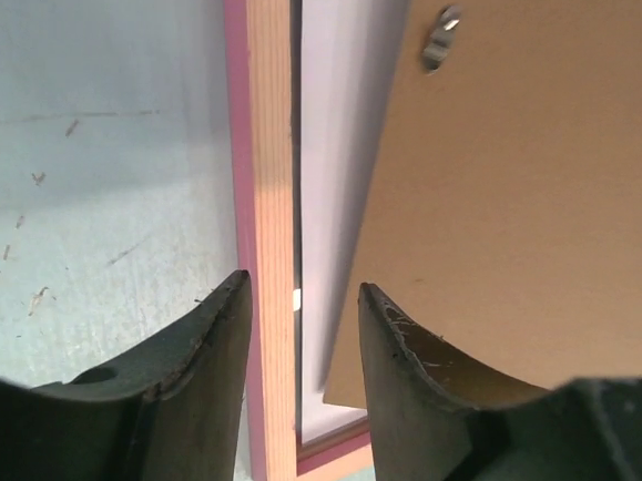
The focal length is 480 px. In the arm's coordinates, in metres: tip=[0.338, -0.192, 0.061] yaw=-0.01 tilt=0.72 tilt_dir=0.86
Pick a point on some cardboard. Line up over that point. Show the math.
Cardboard: pixel (568, 242)
Going straight down, the gripper lands at: (241, 243)
Gap right in the image ≈ 0.133 m
Gap up in the image ≈ -0.008 m
Image right, in the arm's axes = (cos(yaw), sin(yaw)) = (cos(-0.01), sin(-0.01)) = (1.000, -0.010)
Image up, in the arm's axes = (-sin(yaw), cos(yaw)) = (0.010, 1.000)
Move = gap right * image right + gap up * image up = 0.133 * (1.000, -0.010) + (-0.008) * (0.010, 1.000) = (0.133, -0.009) m
Target = tip + move = (0.338, -0.192) + (0.133, -0.009) = (0.471, -0.201) m
Length of the move = sqrt(0.133^2 + (-0.009)^2) = 0.133 m
Lined up to begin with (within 0.02 m)? 0.133 >= 0.02, so no
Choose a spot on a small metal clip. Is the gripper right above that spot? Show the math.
Small metal clip: pixel (444, 33)
Going straight down, the gripper lands at: (241, 243)
Gap right in the image ≈ 0.085 m
Gap up in the image ≈ 0.079 m
Image right, in the arm's axes = (cos(yaw), sin(yaw)) = (cos(-0.01), sin(-0.01)) = (1.000, -0.010)
Image up, in the arm's axes = (-sin(yaw), cos(yaw)) = (0.010, 1.000)
Move = gap right * image right + gap up * image up = 0.085 * (1.000, -0.010) + 0.079 * (0.010, 1.000) = (0.086, 0.078) m
Target = tip + move = (0.338, -0.192) + (0.086, 0.078) = (0.424, -0.114) m
Length of the move = sqrt(0.086^2 + 0.078^2) = 0.116 m
Lined up (within 0.02 m)? 0.116 >= 0.02, so no
